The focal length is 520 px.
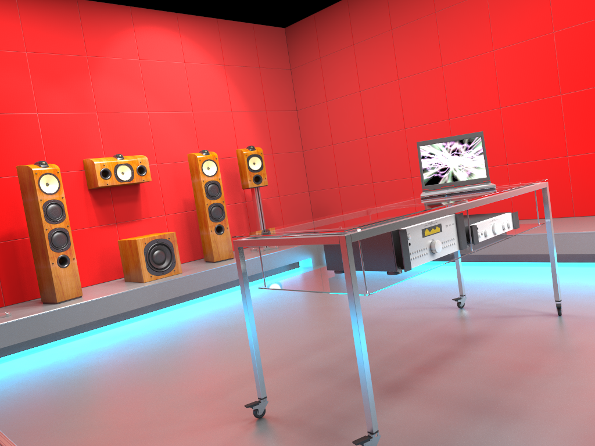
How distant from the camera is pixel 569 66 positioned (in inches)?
161

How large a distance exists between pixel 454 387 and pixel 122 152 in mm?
3774

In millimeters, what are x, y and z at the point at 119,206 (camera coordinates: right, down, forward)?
(-1616, -151, 4692)

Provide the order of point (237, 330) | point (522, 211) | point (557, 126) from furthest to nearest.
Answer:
point (522, 211)
point (557, 126)
point (237, 330)

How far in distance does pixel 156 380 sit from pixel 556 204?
350 cm

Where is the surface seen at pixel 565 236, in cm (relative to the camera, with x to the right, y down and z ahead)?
(184, 9, 354)

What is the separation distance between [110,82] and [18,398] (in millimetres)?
3049

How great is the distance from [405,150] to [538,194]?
1.39m

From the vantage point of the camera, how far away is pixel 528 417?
1.64 meters

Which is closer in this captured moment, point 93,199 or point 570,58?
point 570,58

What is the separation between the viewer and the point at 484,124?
465 centimetres

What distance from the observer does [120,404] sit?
2282 mm

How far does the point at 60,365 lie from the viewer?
9.99 feet

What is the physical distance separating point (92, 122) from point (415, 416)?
389 cm

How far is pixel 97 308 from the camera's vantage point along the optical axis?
3.72 m

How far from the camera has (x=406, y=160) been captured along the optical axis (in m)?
5.29

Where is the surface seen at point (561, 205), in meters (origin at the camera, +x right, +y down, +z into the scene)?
(2.19, -0.14, 4.29)

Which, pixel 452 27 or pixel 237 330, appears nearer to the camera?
pixel 237 330

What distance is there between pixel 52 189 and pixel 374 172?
3.22 metres

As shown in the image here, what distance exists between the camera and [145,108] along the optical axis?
492cm

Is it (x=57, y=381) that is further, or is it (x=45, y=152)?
(x=45, y=152)

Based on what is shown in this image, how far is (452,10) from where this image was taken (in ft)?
15.4

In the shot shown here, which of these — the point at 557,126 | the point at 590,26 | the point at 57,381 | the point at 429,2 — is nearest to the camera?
the point at 57,381
